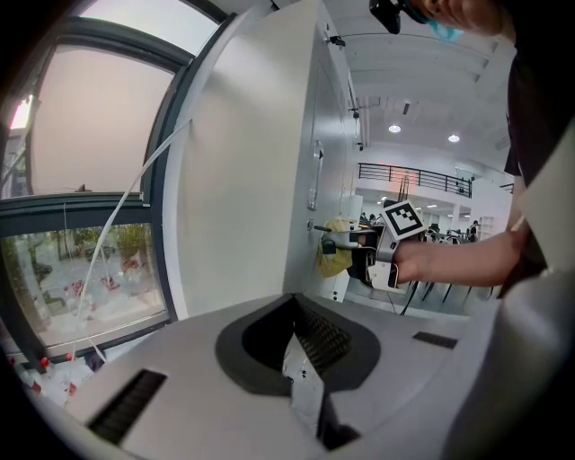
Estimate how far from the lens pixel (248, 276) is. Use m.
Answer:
approx. 0.206 m
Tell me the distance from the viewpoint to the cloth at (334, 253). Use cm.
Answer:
approx. 26.5 cm
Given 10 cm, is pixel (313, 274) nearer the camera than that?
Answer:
nope
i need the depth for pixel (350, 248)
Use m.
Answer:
approx. 0.242 m
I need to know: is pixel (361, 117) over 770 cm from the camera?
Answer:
nope
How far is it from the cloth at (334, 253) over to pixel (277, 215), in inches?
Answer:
approx. 6.2 in
